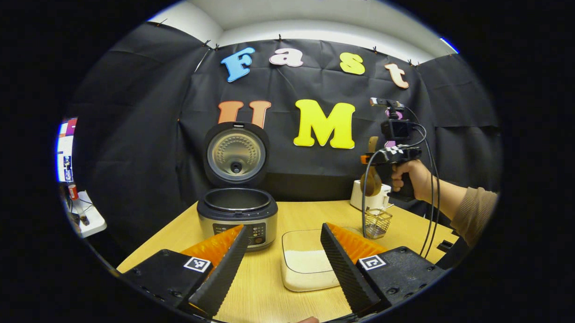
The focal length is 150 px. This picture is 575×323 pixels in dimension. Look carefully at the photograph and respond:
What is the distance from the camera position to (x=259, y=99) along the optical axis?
2.498ft

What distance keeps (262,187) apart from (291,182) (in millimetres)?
155

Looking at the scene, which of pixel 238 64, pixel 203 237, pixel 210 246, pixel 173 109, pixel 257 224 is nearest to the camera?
pixel 210 246

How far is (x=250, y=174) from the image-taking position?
486mm

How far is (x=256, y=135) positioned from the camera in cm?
44.1

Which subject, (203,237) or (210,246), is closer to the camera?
(210,246)

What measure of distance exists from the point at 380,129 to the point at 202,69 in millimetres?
1235

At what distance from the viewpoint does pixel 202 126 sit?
0.725m

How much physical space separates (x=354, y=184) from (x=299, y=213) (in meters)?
0.341

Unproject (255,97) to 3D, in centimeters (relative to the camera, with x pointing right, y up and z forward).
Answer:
(-18.0, 41.3, 76.1)

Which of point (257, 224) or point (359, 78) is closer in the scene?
point (257, 224)

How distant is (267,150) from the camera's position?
1.548 feet

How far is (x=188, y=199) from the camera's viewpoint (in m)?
0.738

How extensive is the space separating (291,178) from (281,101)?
47.5 centimetres

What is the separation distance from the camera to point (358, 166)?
0.732 meters

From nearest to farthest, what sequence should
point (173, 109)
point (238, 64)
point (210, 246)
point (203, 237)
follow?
point (210, 246)
point (203, 237)
point (173, 109)
point (238, 64)

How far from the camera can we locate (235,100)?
75.9cm

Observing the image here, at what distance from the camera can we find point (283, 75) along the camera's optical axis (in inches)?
29.21

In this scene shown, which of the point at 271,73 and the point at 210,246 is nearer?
the point at 210,246

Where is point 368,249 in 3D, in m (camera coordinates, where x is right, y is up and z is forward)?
(0.062, -0.076, 0.082)

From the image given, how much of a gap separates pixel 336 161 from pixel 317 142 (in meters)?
0.151

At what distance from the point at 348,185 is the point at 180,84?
125.0 centimetres

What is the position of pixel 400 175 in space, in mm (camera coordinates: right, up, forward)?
(271, -36, 279)
